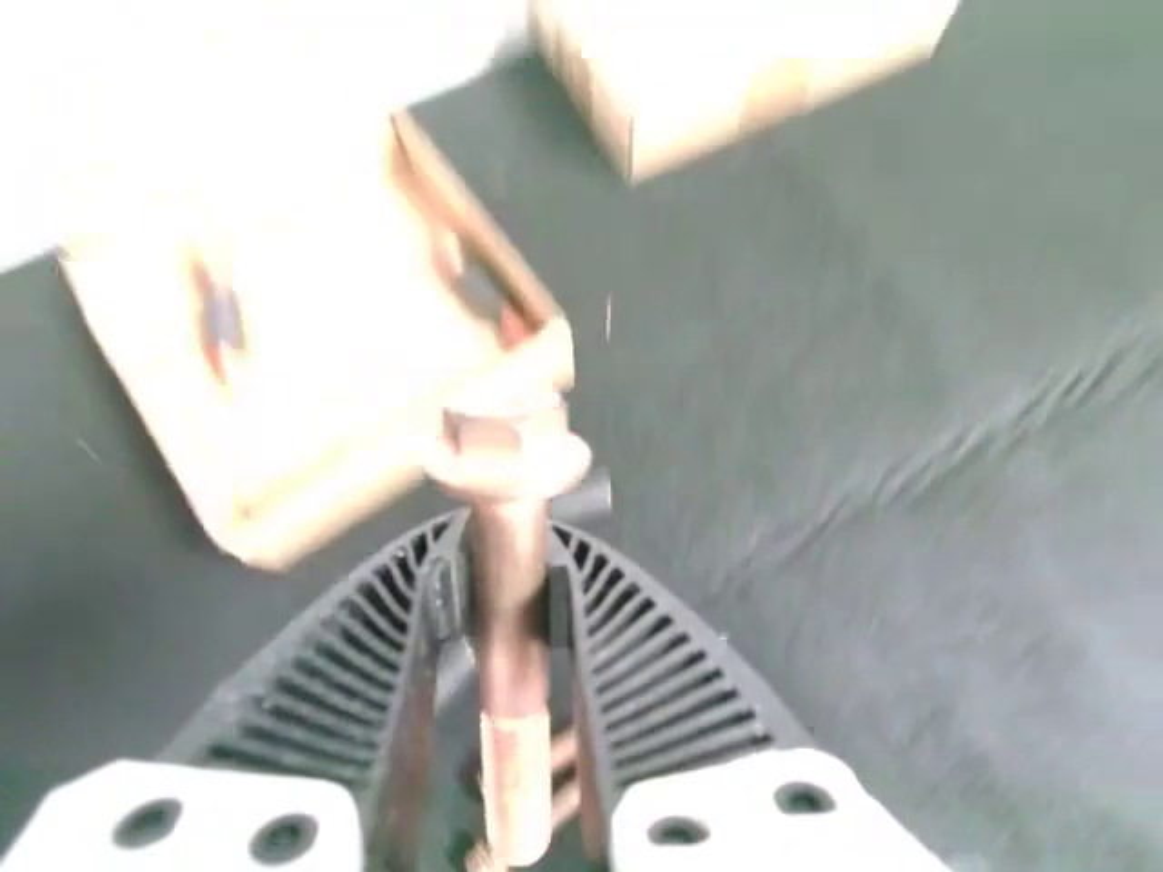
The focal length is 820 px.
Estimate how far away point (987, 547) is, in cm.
35.0
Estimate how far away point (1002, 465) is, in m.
0.363
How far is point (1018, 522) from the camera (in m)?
0.353
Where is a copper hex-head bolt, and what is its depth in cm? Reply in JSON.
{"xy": [506, 455], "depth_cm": 11.3}
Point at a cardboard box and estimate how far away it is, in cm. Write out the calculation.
Location: (366, 335)
Edge pixels: (140, 413), (475, 200)
Size in the image = sqrt((475 - 140)^2 + (413 - 200)^2) = 397 px
Actual size ≈ 18.0 cm
Distance = focal length * actual size / size in the image = 820 * 18.0 / 397 = 37.2 cm
